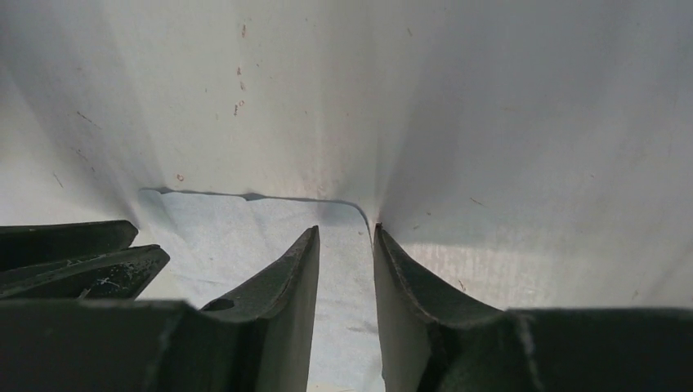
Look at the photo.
Report the depth value at the point at x=330, y=217. Reply in plain English. -> 15.6 cm, roughly.
closest to cam between the point at x=426, y=91 and the point at x=343, y=158? Reply in plain English. -> The point at x=426, y=91.
From the camera, how far is the point at x=183, y=104? Reply in plain English. -> Estimated at 15.4 cm.
The point at x=330, y=217 from the point at x=438, y=113, distance? Reply in plain English. -> Looks like 6.6 cm.
The point at x=646, y=283 — depth? Reply in plain English. -> Approximately 12.1 cm.
